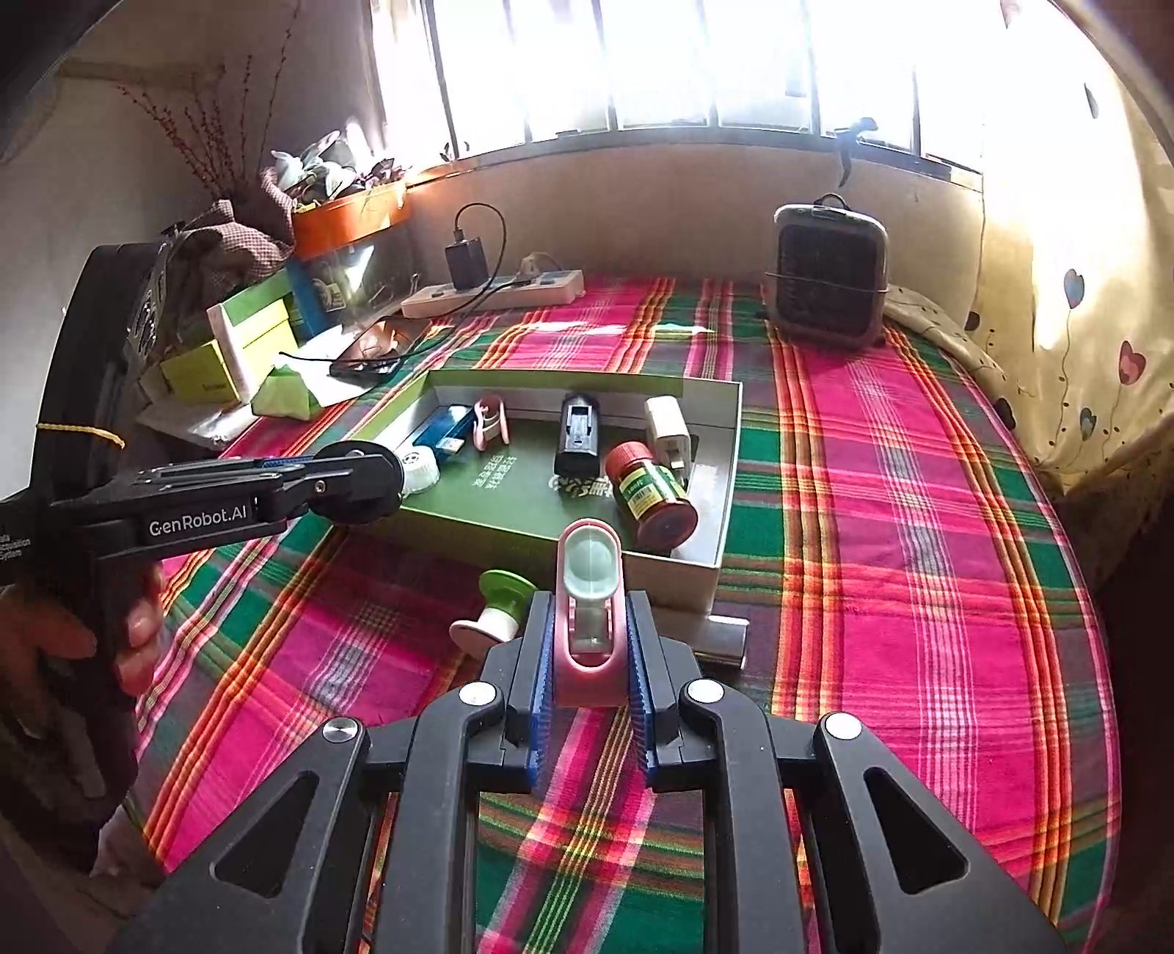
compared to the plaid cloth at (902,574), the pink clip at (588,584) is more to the left in this shot.
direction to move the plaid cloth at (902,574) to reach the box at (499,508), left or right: left
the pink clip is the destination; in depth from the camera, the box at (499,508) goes closer
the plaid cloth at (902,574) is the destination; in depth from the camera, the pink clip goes farther
